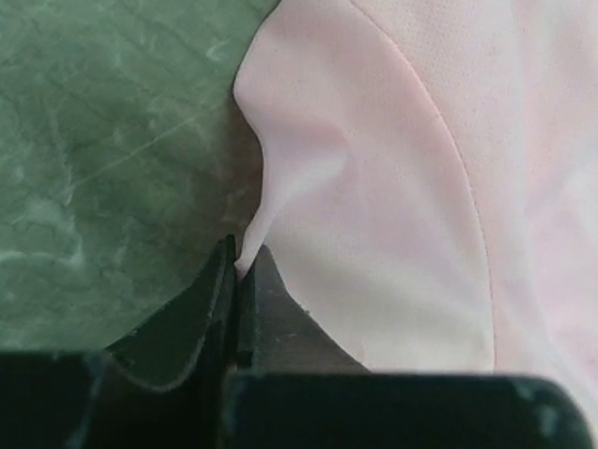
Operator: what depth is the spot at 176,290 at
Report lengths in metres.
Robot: I'd estimate 0.180 metres.
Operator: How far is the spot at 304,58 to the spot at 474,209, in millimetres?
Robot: Best guess: 85 millimetres.
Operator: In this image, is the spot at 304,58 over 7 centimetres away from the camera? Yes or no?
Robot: yes
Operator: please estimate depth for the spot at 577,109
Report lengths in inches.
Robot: Close to 8.8 inches.
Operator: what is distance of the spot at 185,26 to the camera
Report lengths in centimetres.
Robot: Around 14.9 centimetres.
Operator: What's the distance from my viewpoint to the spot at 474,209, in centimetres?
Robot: 20.9 centimetres, roughly.
